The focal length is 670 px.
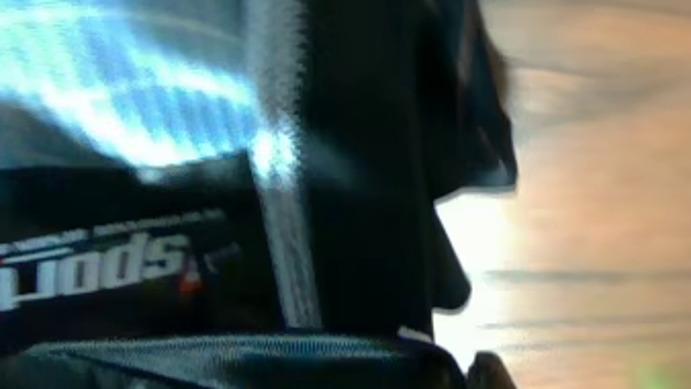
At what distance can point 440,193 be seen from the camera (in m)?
0.16

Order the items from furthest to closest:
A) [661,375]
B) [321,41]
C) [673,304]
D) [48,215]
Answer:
[661,375], [673,304], [48,215], [321,41]

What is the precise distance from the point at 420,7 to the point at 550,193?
0.06m

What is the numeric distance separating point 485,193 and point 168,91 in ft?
0.24

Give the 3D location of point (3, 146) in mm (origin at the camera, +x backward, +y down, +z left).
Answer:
(-148, -10, 68)

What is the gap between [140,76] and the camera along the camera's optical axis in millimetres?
137

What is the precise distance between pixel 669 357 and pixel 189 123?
0.16m

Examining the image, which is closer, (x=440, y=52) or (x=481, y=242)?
(x=440, y=52)

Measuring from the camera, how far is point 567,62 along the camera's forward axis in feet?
0.45

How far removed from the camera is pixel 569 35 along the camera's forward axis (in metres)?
0.13

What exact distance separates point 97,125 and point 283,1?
48mm

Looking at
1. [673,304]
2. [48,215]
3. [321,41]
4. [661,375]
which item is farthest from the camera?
[661,375]

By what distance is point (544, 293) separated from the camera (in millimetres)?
182

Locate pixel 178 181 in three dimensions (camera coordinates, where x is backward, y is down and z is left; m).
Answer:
(-0.151, -0.003, 0.035)

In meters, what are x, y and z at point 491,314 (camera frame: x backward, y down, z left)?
(-0.187, 0.034, -0.042)

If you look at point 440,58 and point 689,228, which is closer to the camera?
point 440,58

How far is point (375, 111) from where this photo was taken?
5.37 inches

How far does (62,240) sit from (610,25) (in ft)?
0.40

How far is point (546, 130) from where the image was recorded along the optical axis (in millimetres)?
147

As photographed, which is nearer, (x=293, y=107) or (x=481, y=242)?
(x=293, y=107)

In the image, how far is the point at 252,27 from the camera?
130mm

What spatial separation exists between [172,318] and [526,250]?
0.286 ft

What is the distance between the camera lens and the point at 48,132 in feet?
0.48
